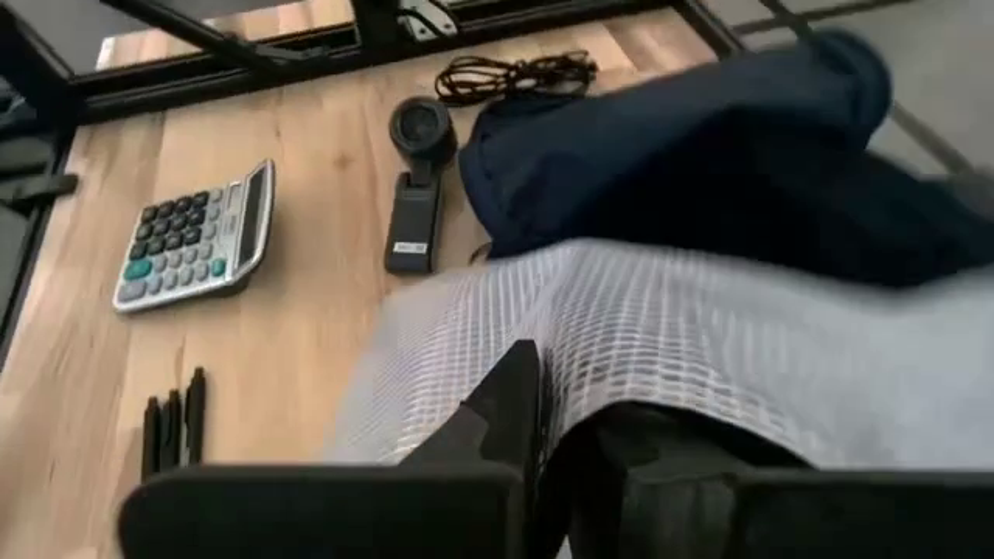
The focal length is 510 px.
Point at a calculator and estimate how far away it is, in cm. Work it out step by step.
Position in the image: (202, 232)
Edges: (118, 278), (270, 218)
Size in pixels = √((270 − 118)² + (278 − 218)²) = 163 px
Physical size ≈ 14.0 cm
Depth = focal length × physical size ÷ size in pixels = 510 × 14.0 ÷ 163 = 43.8 cm
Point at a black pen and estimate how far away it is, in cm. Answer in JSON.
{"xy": [198, 382], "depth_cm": 37.1}
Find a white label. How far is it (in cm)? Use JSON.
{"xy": [401, 247], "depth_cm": 41.0}
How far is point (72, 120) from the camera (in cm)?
55.1
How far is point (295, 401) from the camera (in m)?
0.36
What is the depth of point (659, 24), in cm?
59.4
